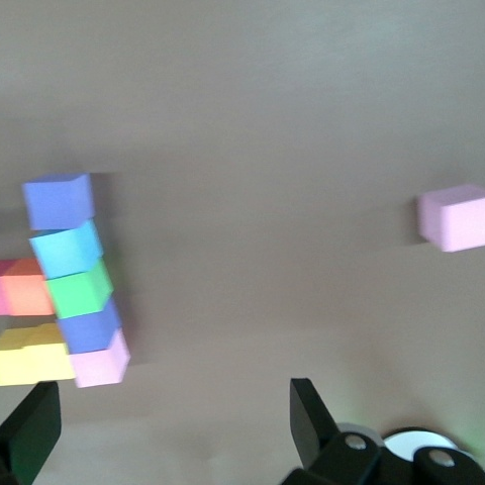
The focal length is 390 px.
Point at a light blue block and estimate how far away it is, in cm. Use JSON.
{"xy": [70, 252], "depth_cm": 50.0}
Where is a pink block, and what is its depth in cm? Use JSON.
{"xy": [460, 217], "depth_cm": 46.0}
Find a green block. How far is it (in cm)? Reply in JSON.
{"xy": [79, 293], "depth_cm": 52.1}
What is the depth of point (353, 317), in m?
0.580
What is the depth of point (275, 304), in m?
0.579
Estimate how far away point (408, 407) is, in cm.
63.5
